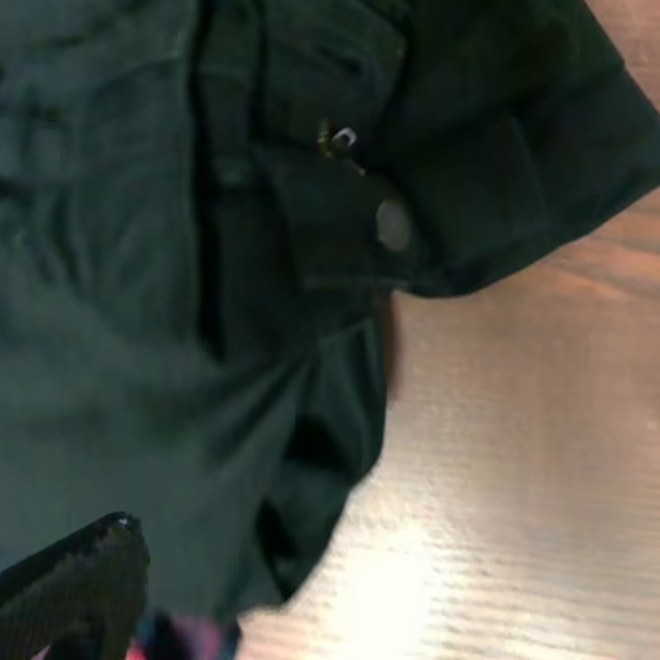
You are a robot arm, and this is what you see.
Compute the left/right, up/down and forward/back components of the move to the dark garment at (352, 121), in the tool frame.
Left: 2.1 cm, up: 4.7 cm and forward: 14.7 cm.
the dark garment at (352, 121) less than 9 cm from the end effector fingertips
Nope.
